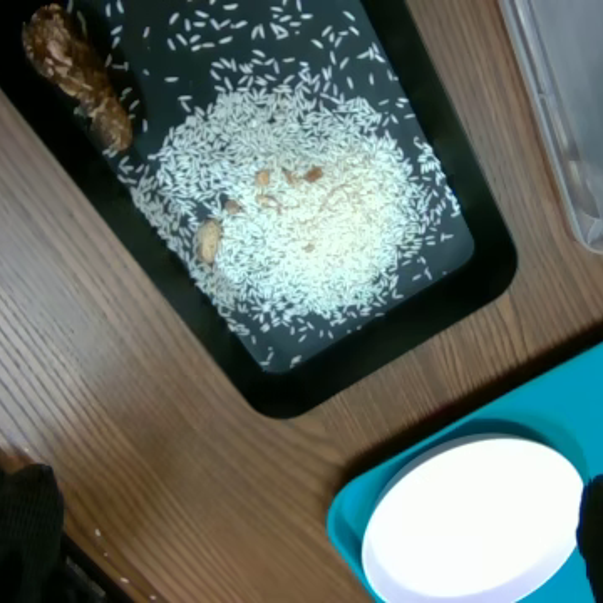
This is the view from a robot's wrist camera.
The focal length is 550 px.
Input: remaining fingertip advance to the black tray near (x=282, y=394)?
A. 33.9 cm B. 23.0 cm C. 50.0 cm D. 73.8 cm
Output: B. 23.0 cm
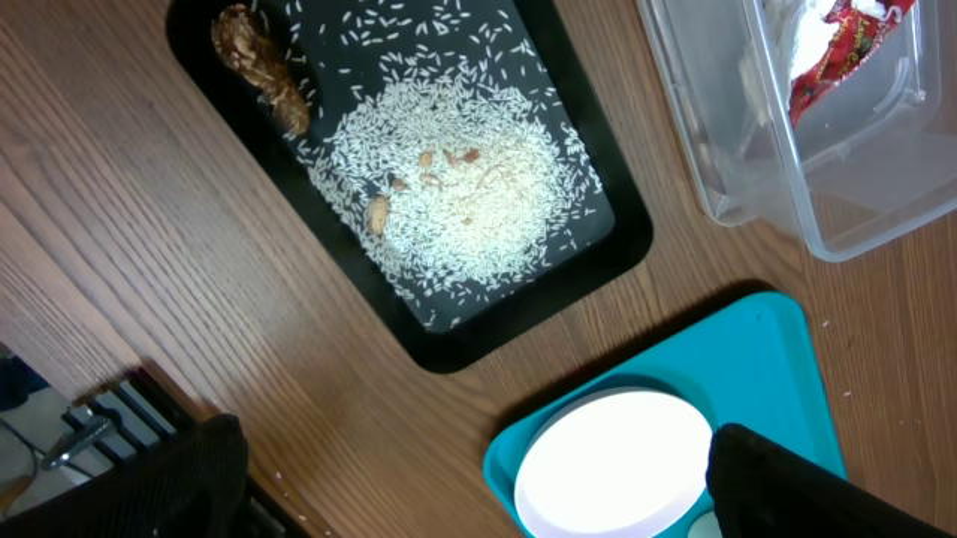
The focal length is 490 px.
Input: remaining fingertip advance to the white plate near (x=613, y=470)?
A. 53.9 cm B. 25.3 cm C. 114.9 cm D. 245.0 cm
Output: B. 25.3 cm
